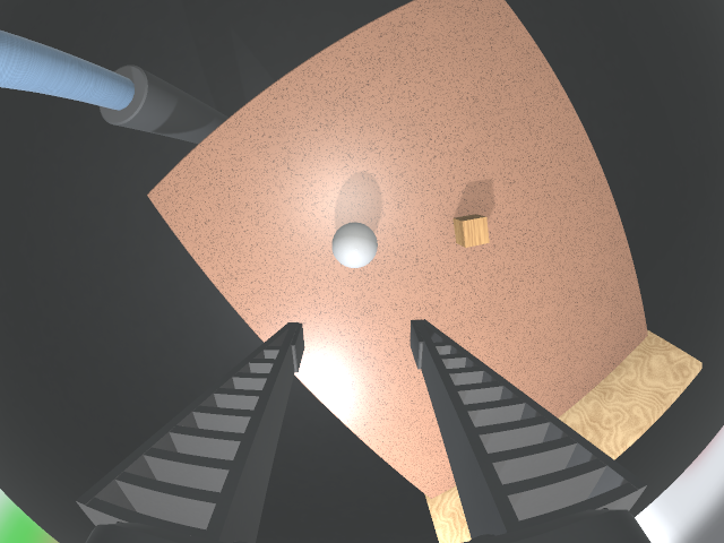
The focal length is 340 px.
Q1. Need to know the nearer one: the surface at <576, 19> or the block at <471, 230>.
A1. block at <471, 230>

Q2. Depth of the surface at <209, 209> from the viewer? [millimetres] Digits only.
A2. 413

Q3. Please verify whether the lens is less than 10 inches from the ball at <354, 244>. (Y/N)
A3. N.

